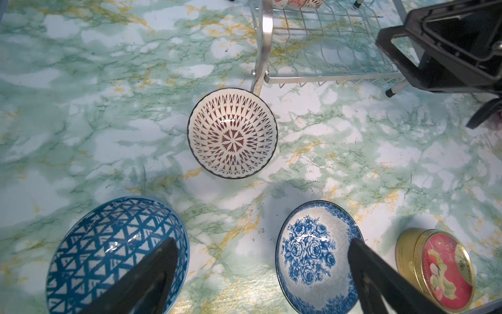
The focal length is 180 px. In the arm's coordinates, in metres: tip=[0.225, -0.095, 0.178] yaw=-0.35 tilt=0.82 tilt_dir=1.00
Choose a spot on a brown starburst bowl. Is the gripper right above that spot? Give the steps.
Brown starburst bowl: pixel (232, 133)
Going straight down, the gripper lands at: (231, 224)
Error right in the picture ≈ -0.007 m
Error up in the picture ≈ 0.124 m
Picture right, in the arm's axes = (cos(yaw), sin(yaw)) = (cos(-0.35), sin(-0.35)) = (0.939, -0.343)
Picture up, in the arm's axes = (-sin(yaw), cos(yaw)) = (0.343, 0.939)
Move = error right × picture right + error up × picture up = -0.007 × (0.939, -0.343) + 0.124 × (0.343, 0.939) = (0.036, 0.119) m
Goal = tip + move = (0.225, -0.095) + (0.036, 0.119) = (0.261, 0.024) m
Distance to move = √(0.036² + 0.119²) = 0.124 m
Lined up (within 0.02 m)? 0.124 ≥ 0.02, so no
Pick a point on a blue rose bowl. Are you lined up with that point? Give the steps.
Blue rose bowl: pixel (312, 252)
Going straight down, the gripper lands at: (231, 224)
Error right in the picture ≈ 0.117 m
Error up in the picture ≈ -0.037 m
Picture right, in the arm's axes = (cos(yaw), sin(yaw)) = (cos(-0.35), sin(-0.35)) = (0.939, -0.343)
Picture up, in the arm's axes = (-sin(yaw), cos(yaw)) = (0.343, 0.939)
Move = error right × picture right + error up × picture up = 0.117 × (0.939, -0.343) + (-0.037) × (0.343, 0.939) = (0.097, -0.075) m
Goal = tip + move = (0.225, -0.095) + (0.097, -0.075) = (0.322, -0.170) m
Distance to move = √(0.097² + (-0.075)²) = 0.123 m
Lined up (within 0.02 m)? 0.123 ≥ 0.02, so no
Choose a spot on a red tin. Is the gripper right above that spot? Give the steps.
Red tin: pixel (440, 271)
Going straight down, the gripper lands at: (231, 224)
Error right in the picture ≈ 0.301 m
Error up in the picture ≈ -0.063 m
Picture right, in the arm's axes = (cos(yaw), sin(yaw)) = (cos(-0.35), sin(-0.35)) = (0.939, -0.343)
Picture up, in the arm's axes = (-sin(yaw), cos(yaw)) = (0.343, 0.939)
Move = error right × picture right + error up × picture up = 0.301 × (0.939, -0.343) + (-0.063) × (0.343, 0.939) = (0.261, -0.162) m
Goal = tip + move = (0.225, -0.095) + (0.261, -0.162) = (0.486, -0.257) m
Distance to move = √(0.261² + (-0.162)²) = 0.307 m
Lined up (within 0.02 m)? 0.307 ≥ 0.02, so no
